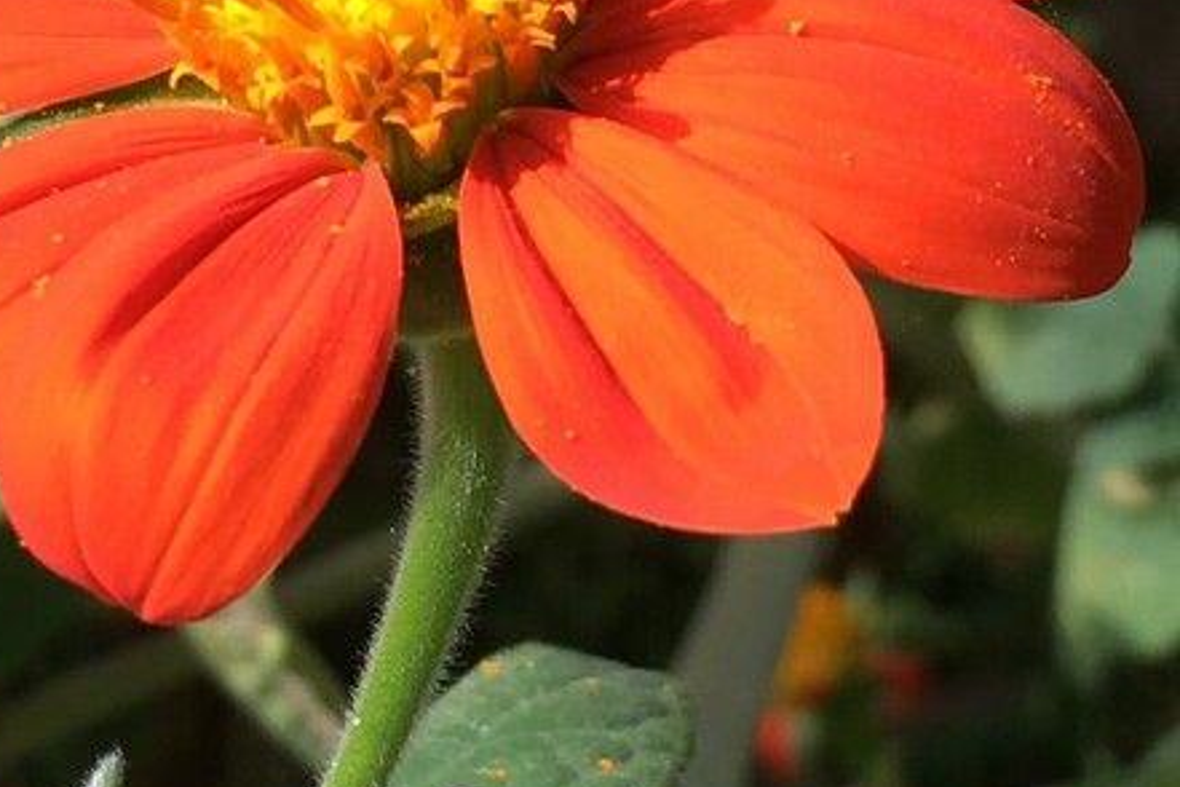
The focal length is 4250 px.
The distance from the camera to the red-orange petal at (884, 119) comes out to twenty centimetres.
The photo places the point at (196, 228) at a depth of twenty centimetres.
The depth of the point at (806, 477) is nineteen centimetres.
